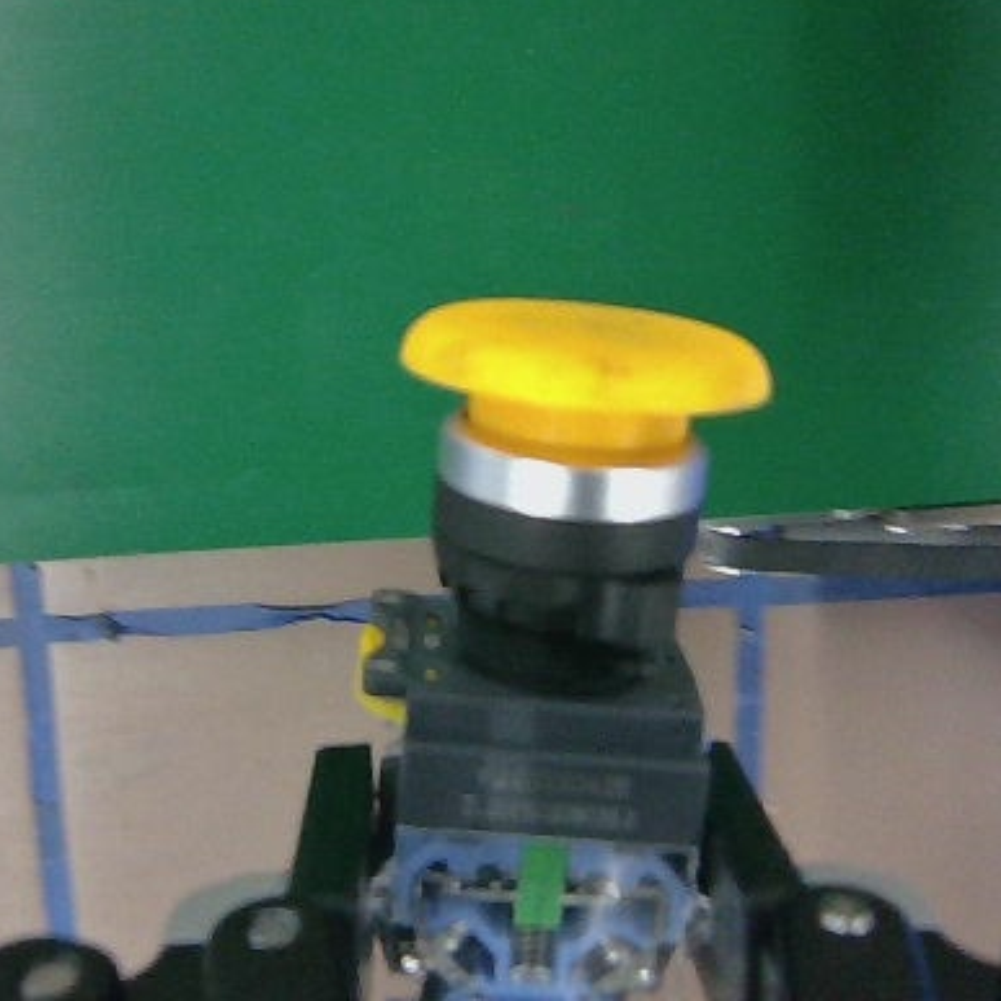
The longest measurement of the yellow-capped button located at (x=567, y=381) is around 4.3cm.
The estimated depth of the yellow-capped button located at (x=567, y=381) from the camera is 13.3cm.
